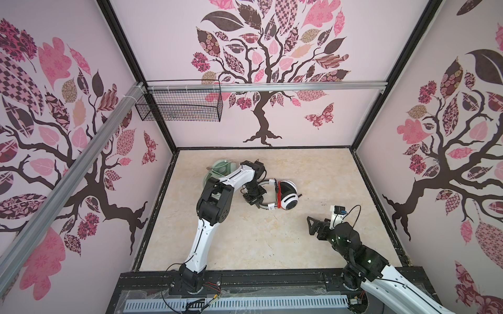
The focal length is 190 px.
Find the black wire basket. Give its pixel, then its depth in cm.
(207, 105), 81.0 cm
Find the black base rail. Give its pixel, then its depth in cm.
(138, 283), 76.8 cm
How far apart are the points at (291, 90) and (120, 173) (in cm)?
87.3
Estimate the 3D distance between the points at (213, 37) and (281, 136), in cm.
66.1
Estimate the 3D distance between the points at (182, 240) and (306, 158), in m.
0.818
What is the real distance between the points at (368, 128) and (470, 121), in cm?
52.9
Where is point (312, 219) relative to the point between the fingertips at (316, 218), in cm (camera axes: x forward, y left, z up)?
-6.9, 3.6, 1.4
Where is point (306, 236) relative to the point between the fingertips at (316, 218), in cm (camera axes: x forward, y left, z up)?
6.0, 2.6, -10.0
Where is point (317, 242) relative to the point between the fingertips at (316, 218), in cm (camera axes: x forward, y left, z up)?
4.2, -1.7, -11.9
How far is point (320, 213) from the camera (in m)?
0.953
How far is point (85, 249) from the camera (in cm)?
61.8
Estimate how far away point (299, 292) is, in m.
0.738
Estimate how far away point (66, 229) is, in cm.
56.3
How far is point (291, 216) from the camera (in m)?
0.942
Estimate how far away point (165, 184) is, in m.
1.121
